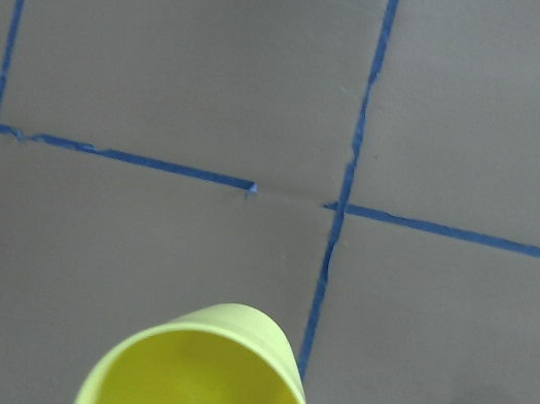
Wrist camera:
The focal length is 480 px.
Could you check if the spot at x=148, y=127 is closer to the camera than 8 in?
A. Yes
B. No
B
i need the depth for the spot at x=434, y=47
A. 18.6 in
B. 10.0 in
C. 34.7 in
A
Estimate the camera's range to the spot at x=184, y=104.
A. 2.9 in
B. 10.4 in
C. 5.5 in
D. 19.6 in
D
Please estimate how far the spot at x=433, y=289 lies from the spot at x=35, y=182.
A. 10.1 in
B. 28.9 in
C. 17.1 in
D. 49.0 in
C
